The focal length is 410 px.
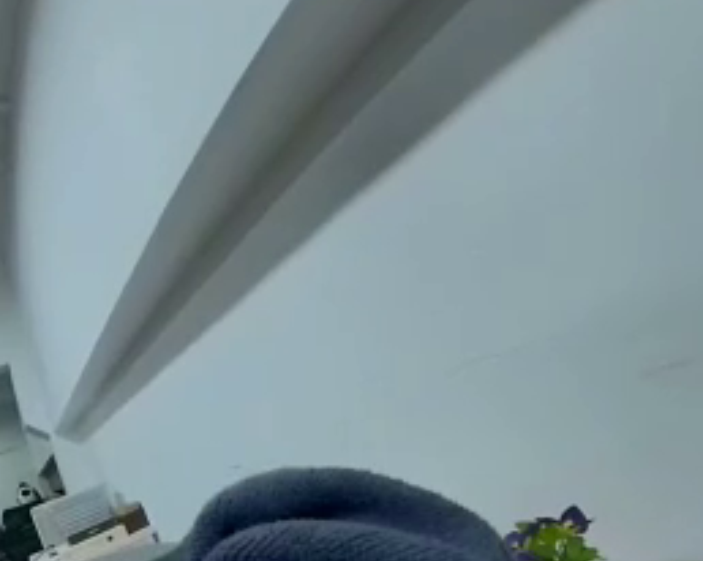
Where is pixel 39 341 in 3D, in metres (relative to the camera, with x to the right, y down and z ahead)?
(-1.790, 0.314, 1.918)

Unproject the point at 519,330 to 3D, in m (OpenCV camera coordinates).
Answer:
(0.195, 0.054, 0.481)

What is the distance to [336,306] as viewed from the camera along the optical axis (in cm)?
65.7

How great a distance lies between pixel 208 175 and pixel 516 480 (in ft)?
2.064

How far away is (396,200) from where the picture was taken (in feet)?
1.846

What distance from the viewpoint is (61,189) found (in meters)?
1.114

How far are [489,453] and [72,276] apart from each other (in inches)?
50.41

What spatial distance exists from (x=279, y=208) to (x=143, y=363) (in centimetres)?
86.7

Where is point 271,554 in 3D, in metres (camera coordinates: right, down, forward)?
(-0.014, 0.055, 0.070)

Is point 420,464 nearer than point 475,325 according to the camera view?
No

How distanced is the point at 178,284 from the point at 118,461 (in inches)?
52.82

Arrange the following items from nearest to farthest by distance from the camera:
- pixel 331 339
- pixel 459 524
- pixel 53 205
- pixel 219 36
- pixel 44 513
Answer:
pixel 459 524
pixel 219 36
pixel 331 339
pixel 53 205
pixel 44 513

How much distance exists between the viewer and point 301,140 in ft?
2.141

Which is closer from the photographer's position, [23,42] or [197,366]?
[197,366]

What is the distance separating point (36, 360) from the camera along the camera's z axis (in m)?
2.207

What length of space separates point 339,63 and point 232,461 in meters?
0.891

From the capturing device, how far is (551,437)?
0.463 metres

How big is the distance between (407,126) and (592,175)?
0.750 ft

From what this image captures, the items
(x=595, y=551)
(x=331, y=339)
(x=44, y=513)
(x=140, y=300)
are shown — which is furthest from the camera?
(x=44, y=513)

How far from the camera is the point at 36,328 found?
191.3cm

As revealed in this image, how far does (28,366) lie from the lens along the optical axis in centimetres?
237.5

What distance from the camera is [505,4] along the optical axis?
431 mm
